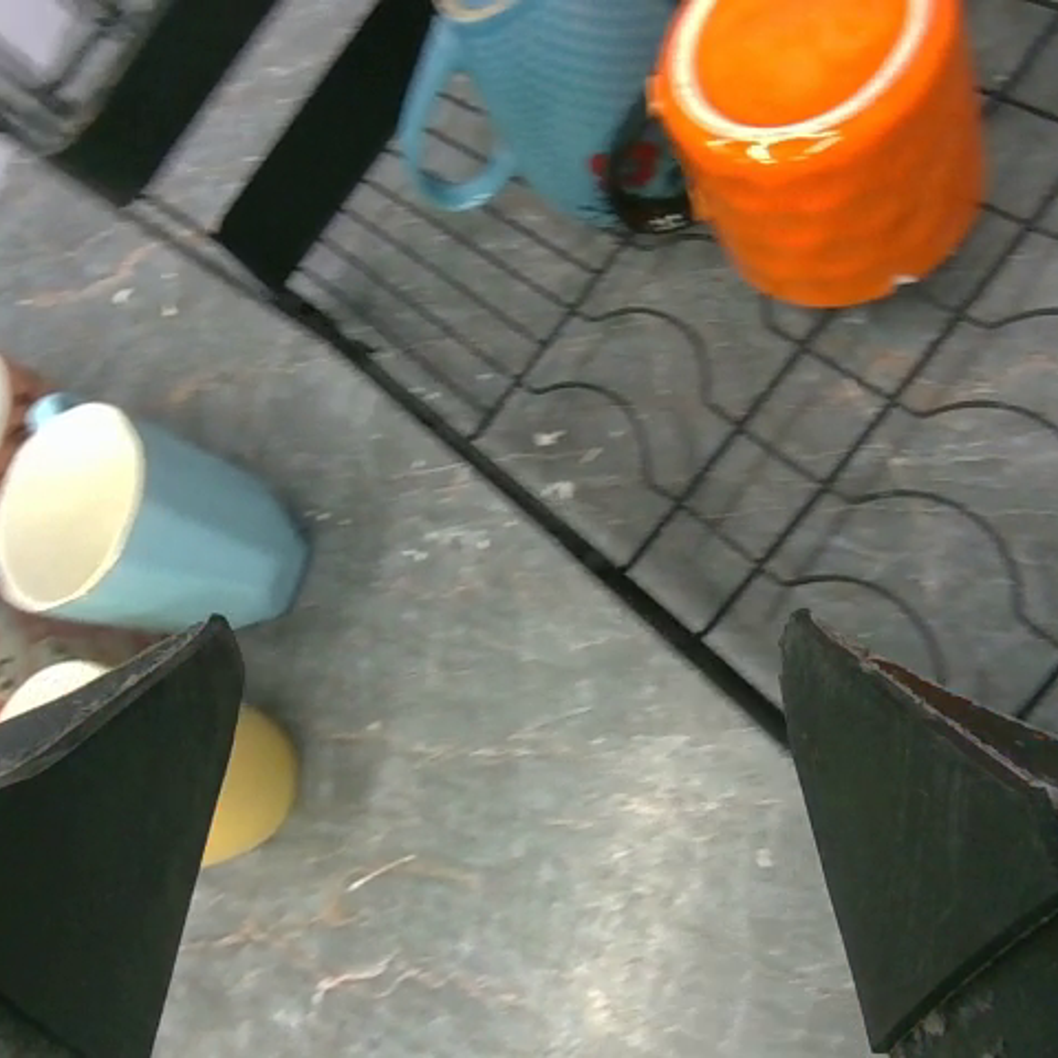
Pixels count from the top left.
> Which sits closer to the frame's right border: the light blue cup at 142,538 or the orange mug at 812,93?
the orange mug
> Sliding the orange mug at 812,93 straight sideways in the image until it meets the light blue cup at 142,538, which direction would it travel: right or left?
left
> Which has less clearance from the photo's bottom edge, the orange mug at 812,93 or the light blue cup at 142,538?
the light blue cup
